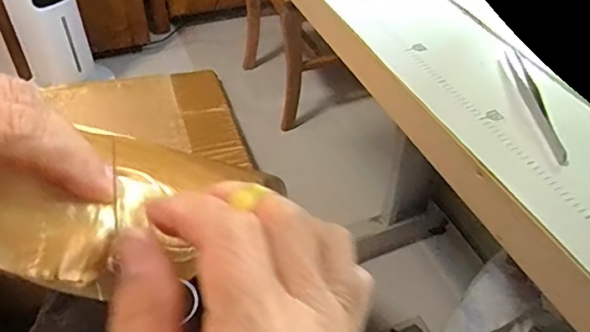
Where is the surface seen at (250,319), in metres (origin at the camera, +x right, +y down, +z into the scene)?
(-0.012, 0.042, 0.141)

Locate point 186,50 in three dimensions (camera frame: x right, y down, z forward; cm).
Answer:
(-37.7, -40.1, 179.3)

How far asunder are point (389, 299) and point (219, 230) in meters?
1.08

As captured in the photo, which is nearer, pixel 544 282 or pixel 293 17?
pixel 544 282

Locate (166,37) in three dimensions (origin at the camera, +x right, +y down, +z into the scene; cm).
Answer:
(-46.3, -46.3, 185.5)

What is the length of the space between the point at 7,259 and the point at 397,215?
990mm

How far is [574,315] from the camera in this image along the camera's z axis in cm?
28.1

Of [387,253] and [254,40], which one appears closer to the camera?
[387,253]

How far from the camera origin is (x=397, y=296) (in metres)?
1.17

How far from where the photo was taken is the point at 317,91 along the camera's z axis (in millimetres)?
1594

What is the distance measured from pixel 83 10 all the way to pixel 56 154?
5.235 ft

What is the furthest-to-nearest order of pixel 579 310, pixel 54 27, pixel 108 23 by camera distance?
pixel 108 23, pixel 54 27, pixel 579 310

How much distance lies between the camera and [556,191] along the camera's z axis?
0.32 metres

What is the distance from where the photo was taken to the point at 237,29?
179.3cm

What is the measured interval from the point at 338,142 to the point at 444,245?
46.8 centimetres

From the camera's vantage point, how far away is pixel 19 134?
0.15 metres

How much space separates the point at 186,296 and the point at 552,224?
23.6 centimetres

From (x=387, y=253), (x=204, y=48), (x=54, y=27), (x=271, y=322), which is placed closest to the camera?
(x=271, y=322)

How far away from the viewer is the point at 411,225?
1143 mm

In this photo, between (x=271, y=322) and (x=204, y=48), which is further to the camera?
(x=204, y=48)

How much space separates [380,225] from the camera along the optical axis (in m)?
1.12

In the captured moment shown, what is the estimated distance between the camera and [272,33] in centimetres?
172.9

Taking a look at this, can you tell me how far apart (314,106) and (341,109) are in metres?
0.09
